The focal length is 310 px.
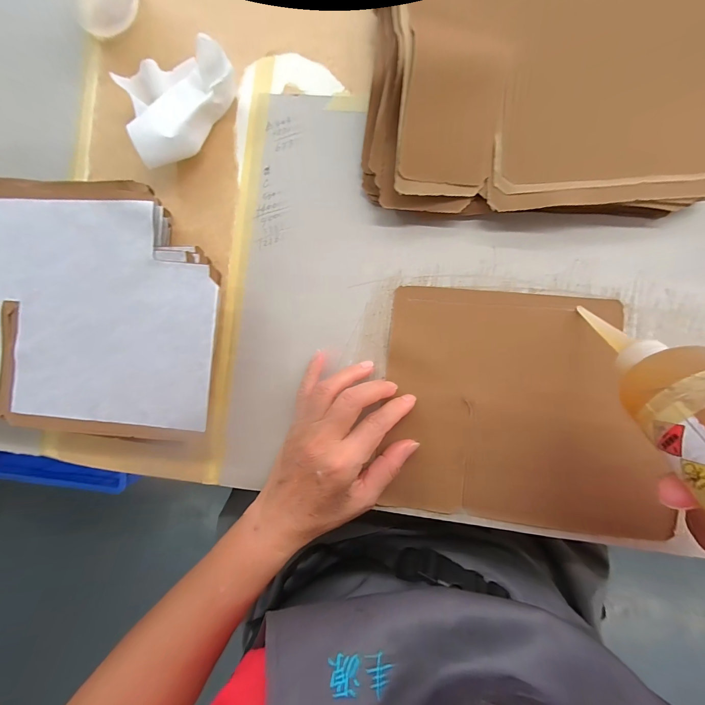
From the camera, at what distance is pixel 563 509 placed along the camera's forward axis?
0.271 metres

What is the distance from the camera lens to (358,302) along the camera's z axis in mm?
279

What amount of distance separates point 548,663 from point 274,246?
35.5cm

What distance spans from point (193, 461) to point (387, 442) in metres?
0.176

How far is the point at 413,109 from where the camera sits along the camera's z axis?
0.230m

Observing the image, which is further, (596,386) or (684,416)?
(596,386)

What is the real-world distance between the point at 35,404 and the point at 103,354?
7.1 cm

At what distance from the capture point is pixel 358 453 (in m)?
0.226

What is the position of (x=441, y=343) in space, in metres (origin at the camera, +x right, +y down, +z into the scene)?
(0.077, -0.008, 0.273)

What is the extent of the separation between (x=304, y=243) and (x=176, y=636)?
1.036 feet

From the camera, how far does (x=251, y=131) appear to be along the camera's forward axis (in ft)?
0.938

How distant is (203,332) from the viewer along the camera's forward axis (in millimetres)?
243

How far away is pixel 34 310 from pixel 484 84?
1.281 ft

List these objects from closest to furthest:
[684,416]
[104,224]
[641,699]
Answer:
[684,416] < [641,699] < [104,224]

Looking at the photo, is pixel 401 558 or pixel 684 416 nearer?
pixel 684 416

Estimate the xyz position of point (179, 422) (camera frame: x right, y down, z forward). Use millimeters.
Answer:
(-137, 55, 249)

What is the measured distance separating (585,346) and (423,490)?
17.9 cm

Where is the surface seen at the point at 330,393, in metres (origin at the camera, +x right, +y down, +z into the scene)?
(-0.017, 0.032, 0.242)

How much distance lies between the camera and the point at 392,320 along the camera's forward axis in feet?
0.908

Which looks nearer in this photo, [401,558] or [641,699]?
[641,699]

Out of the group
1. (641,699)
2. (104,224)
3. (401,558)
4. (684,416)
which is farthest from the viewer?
(401,558)

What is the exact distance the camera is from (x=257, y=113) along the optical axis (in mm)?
284

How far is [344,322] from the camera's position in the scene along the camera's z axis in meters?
0.280
